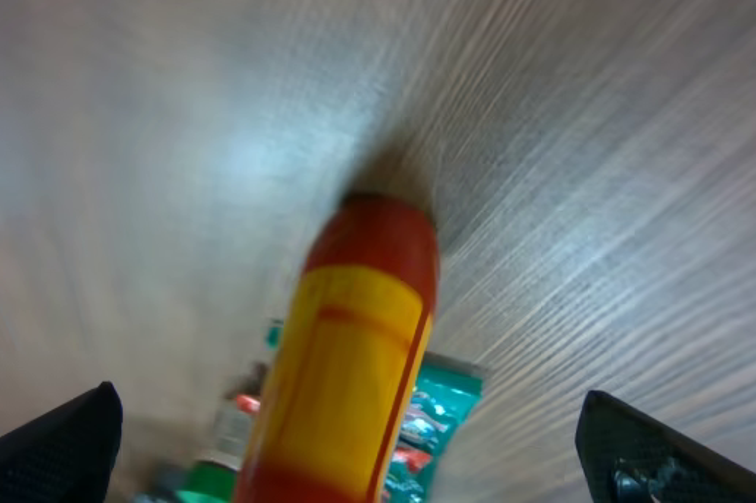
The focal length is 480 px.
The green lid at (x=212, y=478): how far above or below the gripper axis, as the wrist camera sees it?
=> Should be 0.245 m down.
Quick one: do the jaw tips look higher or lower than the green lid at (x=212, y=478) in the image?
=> In the image, the jaw tips appear higher than the green lid at (x=212, y=478).
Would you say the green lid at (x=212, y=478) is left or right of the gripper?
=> Left, judging by the image.
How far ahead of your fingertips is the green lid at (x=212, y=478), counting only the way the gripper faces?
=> Approximately 0.179 m.
